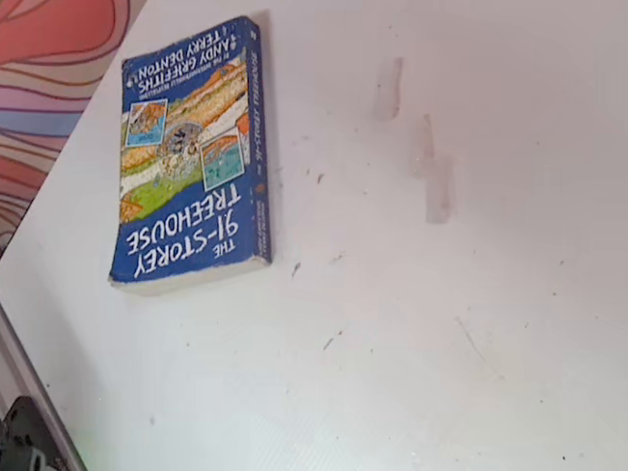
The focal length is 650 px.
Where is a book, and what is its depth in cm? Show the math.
Location: (196, 183)
Edge pixels: (183, 40), (190, 281)
Size in pixels = sqrt((190 - 183)^2 + (281 - 40)^2) = 241 px
Actual size: about 20.0 cm
Depth = focal length * actual size / size in pixels = 650 * 20.0 / 241 = 53.9 cm
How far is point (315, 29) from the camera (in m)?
0.53
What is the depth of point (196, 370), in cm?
49.7
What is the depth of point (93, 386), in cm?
55.8
